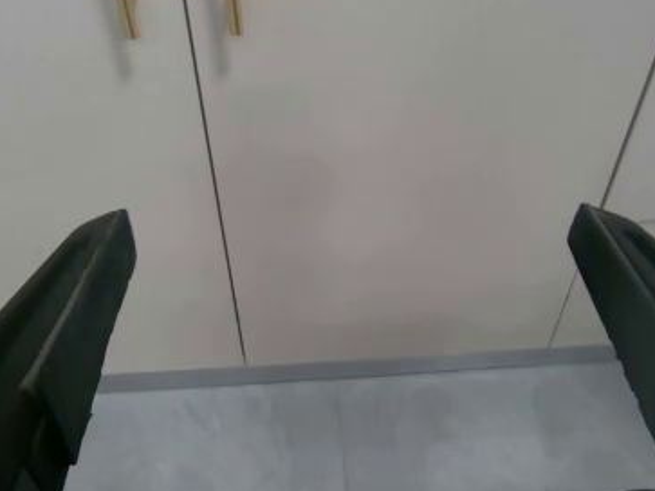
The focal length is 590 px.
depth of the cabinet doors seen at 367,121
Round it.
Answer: 67 cm
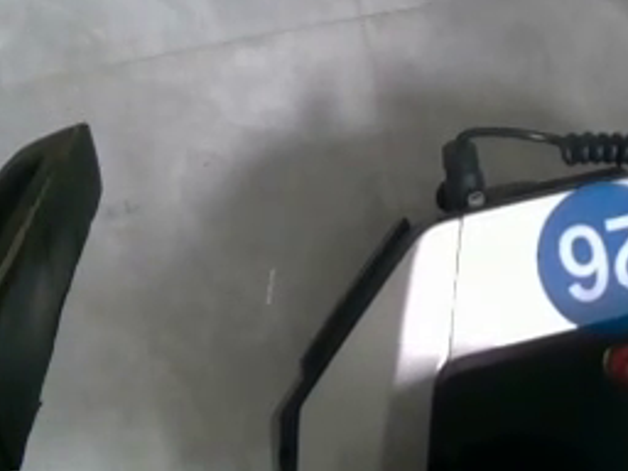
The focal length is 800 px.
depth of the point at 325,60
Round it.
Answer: 76 cm
